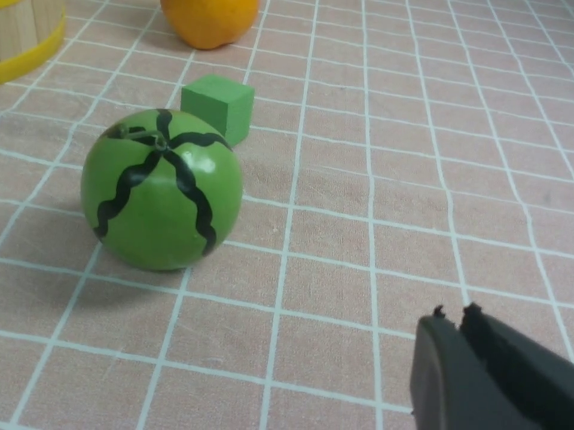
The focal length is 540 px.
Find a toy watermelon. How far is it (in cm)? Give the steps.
Pixel: (162, 187)
Edges: (95, 233), (228, 144)
Size in the image = √((228 − 95)² + (233 − 144)²) = 160 px
Actual size ≈ 7.2 cm
Depth = focal length × actual size ÷ size in the image = 540 × 7.2 ÷ 160 = 24.3 cm
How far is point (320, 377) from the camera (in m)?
0.242
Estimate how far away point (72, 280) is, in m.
0.266
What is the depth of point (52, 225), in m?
0.291
